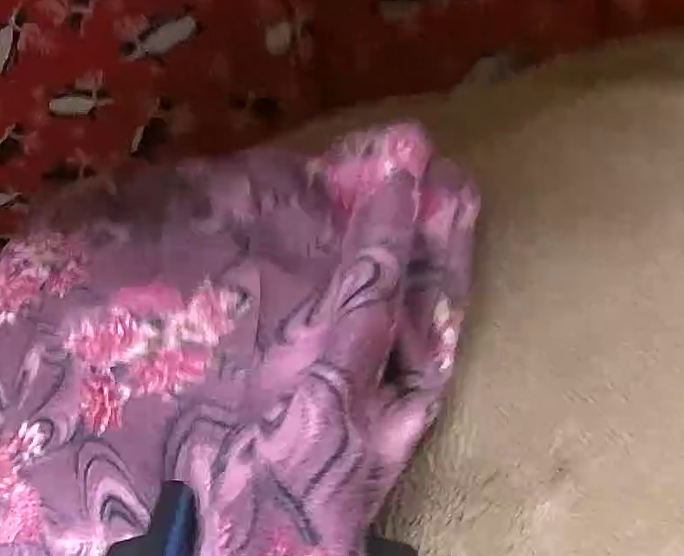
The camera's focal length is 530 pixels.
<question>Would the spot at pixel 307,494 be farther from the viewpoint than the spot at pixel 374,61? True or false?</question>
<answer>false</answer>
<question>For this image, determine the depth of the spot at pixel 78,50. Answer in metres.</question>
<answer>around 0.273 m</answer>
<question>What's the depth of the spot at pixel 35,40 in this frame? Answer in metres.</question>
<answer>around 0.266 m</answer>
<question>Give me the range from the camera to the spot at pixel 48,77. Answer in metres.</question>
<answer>around 0.288 m</answer>
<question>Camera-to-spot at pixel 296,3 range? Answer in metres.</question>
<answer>around 0.247 m</answer>
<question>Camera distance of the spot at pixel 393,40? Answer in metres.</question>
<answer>around 0.258 m</answer>
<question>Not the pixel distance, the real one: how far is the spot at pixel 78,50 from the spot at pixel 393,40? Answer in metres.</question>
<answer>around 0.182 m</answer>
